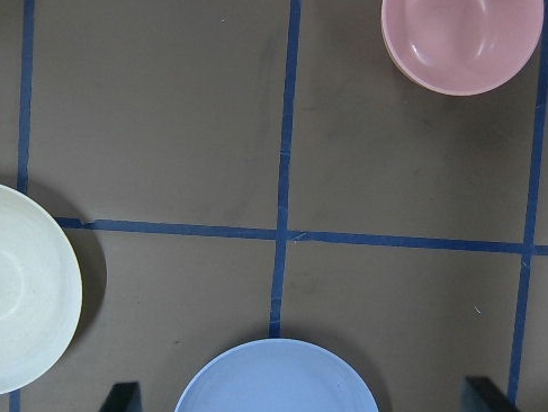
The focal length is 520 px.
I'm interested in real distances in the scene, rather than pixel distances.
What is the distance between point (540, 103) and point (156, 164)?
0.369 meters

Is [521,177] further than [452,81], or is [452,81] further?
[521,177]

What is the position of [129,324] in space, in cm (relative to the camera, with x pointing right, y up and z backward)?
(-13.8, -11.4, -50.0)

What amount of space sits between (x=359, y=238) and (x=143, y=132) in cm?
22.8

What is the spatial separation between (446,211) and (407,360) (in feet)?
0.494

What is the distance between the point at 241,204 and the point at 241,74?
12.1 centimetres

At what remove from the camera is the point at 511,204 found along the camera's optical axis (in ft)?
1.671

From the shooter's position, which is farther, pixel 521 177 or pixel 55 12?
pixel 521 177

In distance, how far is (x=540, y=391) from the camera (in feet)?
1.720

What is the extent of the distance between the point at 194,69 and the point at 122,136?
0.092m

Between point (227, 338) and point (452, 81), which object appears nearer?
point (452, 81)

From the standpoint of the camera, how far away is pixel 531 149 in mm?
506

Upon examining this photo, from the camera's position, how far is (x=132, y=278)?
0.497 m

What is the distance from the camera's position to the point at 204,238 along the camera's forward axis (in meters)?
0.498

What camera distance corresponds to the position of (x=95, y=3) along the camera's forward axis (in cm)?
47.7

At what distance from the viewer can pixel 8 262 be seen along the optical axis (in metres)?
0.485

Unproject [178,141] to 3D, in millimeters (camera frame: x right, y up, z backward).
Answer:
(-90, 61, -490)

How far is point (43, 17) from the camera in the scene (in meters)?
0.476

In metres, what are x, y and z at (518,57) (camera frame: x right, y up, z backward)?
(0.210, 0.127, -0.455)

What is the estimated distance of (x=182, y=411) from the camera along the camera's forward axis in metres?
0.493

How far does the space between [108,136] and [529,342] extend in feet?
1.485
